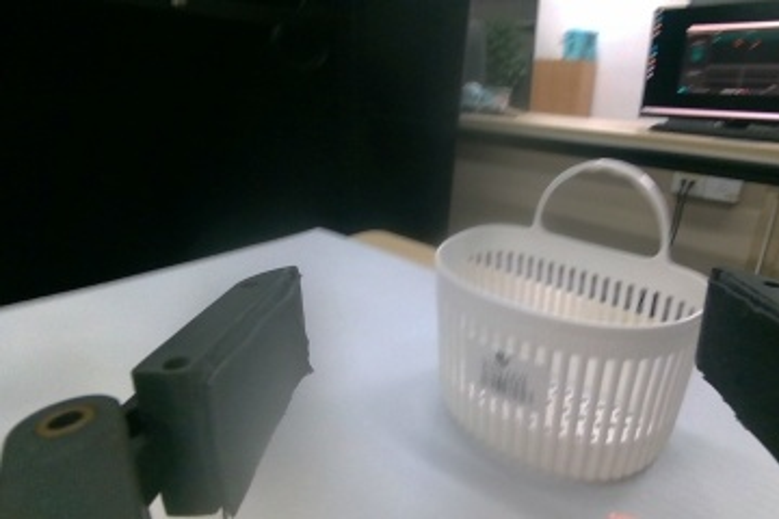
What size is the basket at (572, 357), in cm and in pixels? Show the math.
Actual size ≈ 16.4 cm
Edge pixels: (447, 402), (694, 272)
Size in the image = √((694 − 447)² + (402 − 272)²) = 279 px
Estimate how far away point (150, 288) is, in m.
0.46
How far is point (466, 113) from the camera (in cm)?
189.9
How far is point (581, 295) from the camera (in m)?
0.32
